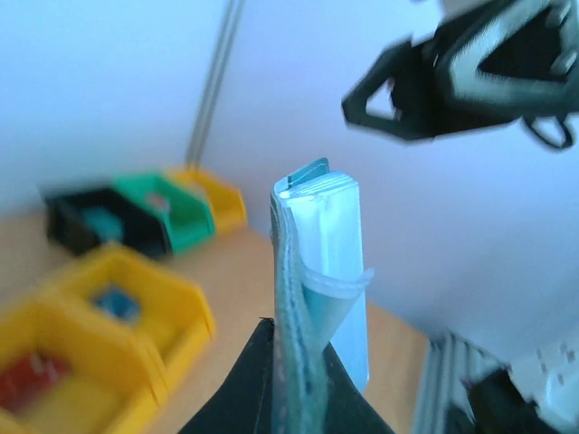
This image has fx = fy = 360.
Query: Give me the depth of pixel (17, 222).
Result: ~56.8 cm
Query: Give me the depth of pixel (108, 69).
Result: ~61.2 cm
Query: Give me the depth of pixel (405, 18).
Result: ~64.9 cm
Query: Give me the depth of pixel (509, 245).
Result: ~65.1 cm
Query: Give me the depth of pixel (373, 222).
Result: ~75.2 cm
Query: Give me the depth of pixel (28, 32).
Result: ~48.7 cm
